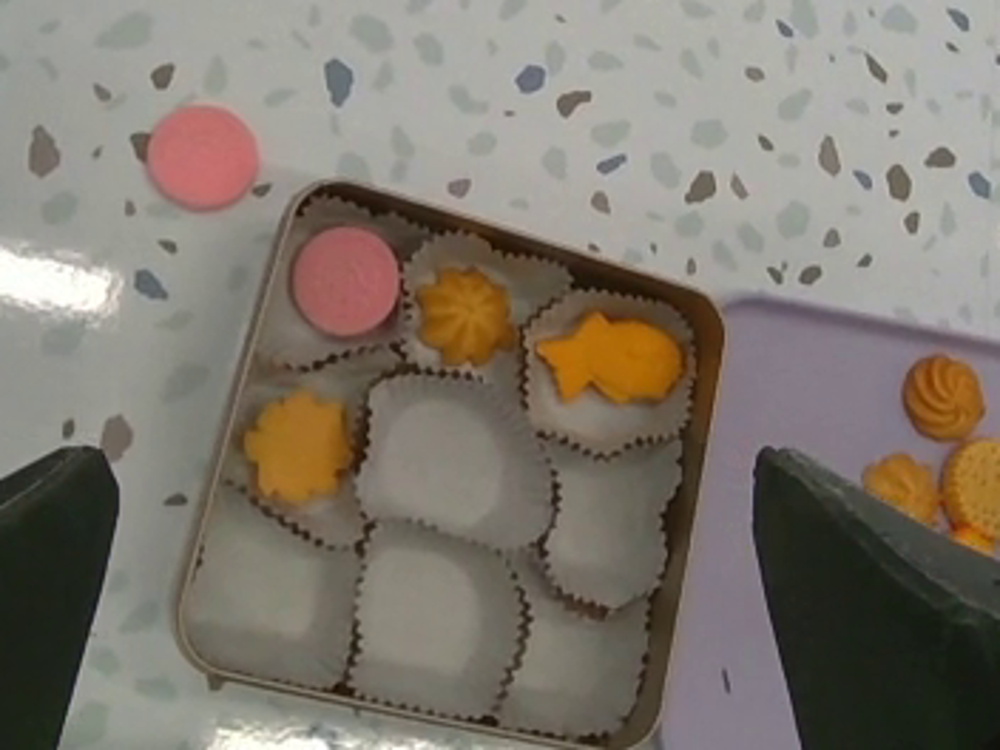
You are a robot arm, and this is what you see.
1. If the orange ridged round were knocked directly away from the orange flower cookie at <299, 441>, would it slide toward the left or right edge of the picture?
A: left
B: right
B
2. With left and right reversed by mistake, which of the orange flower cookie at <299, 441> or the orange ridged round would be picked as 'the one on the left'?
A: the orange ridged round
B: the orange flower cookie
A
3. Hit the pink disc from its left side, as seen in the image: would it move toward the picture's middle?
A: yes
B: no
A
4. To keep a napkin apart from the square bronze tin box at <211, 529>, which side of the photo, right or left, should it be placed on?
A: left
B: right
B
5. If you slide a sheet of paper up over the printed photo from its bottom edge, which of the pink disc or the lone pink cookie at <205, 154> gets hidden first?
A: the pink disc
B: the lone pink cookie
A
6. Would telling the robot to swing its gripper rightward in the camera frame send it away from it or toward it, with respect to the pink disc?
A: away from it
B: toward it
A
